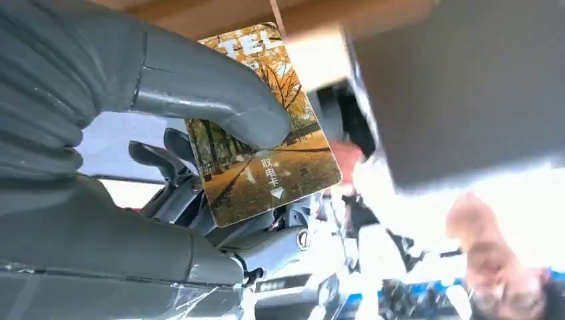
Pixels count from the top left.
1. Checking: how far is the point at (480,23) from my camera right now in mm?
It's 216 mm away.
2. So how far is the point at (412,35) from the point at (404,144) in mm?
Somewhere around 90 mm.
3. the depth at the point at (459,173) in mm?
198 mm.
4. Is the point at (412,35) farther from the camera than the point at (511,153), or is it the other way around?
The point at (412,35) sits farther back.
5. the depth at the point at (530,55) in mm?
203 mm from the camera.
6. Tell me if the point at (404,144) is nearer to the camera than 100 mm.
Nope
